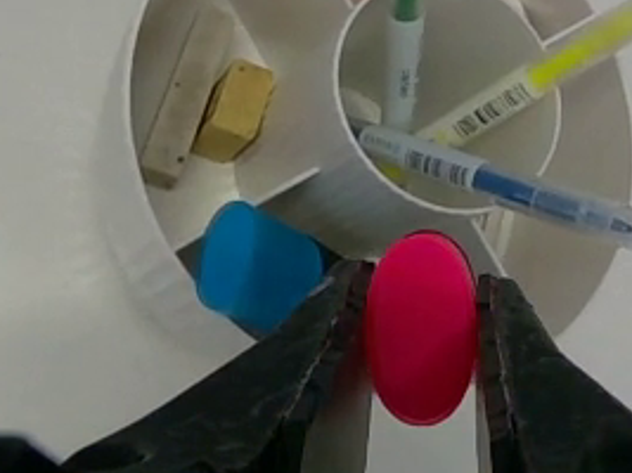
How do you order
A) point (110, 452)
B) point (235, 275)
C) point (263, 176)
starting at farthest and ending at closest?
point (263, 176) → point (235, 275) → point (110, 452)

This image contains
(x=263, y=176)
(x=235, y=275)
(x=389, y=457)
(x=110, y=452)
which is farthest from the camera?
(x=389, y=457)

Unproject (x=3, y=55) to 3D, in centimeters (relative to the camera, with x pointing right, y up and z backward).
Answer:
(-9.7, 5.8, -30.9)

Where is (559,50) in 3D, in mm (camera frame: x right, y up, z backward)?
(61, 46, -224)

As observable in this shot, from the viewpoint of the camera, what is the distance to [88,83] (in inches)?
12.45

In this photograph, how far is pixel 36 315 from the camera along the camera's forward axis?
0.986ft

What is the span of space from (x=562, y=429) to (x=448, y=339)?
1.86 inches

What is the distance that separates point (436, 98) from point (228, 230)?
7.0 centimetres

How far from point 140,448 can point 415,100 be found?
0.586ft

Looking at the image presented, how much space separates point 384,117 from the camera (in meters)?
0.250

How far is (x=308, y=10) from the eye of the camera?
259 mm

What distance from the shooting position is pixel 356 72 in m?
0.238

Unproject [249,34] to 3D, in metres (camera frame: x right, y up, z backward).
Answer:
(-0.020, 0.062, -0.290)

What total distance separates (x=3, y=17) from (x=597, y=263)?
202 millimetres

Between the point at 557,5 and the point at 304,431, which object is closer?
the point at 304,431

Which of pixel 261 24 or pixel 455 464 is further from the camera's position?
pixel 455 464

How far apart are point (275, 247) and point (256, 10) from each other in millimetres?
90

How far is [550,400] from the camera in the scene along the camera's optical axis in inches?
3.60

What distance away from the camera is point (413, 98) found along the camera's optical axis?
0.247m

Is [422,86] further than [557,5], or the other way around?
[557,5]

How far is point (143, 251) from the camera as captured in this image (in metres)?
0.246

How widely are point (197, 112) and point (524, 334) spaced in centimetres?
17.8

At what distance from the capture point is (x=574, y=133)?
0.949 ft
